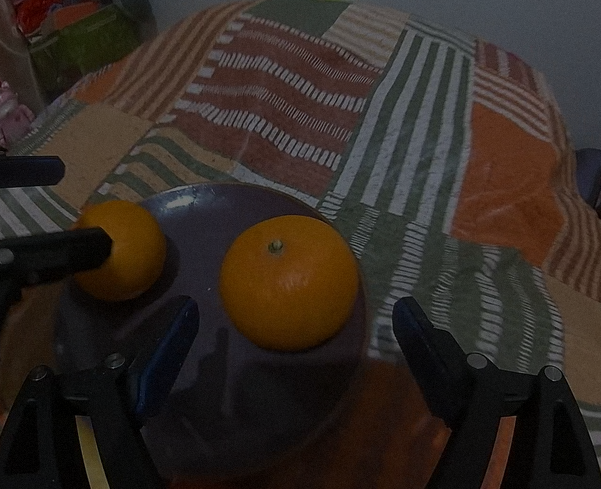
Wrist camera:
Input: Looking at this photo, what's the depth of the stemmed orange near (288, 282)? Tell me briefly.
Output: 0.122m, roughly.
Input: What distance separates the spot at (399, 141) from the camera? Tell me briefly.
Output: It's 0.240m away.
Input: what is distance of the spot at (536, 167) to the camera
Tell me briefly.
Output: I'd say 0.206m.
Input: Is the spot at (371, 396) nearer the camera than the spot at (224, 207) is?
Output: Yes.
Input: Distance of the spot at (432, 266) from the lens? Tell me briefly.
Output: About 0.188m from the camera.
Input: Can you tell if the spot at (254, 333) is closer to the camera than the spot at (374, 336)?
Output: Yes.
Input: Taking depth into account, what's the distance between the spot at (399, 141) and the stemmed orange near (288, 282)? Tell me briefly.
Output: Close to 0.185m.
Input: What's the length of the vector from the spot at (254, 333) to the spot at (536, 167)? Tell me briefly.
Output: Roughly 0.281m in a straight line.
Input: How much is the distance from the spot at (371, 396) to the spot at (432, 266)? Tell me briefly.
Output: Close to 0.098m.
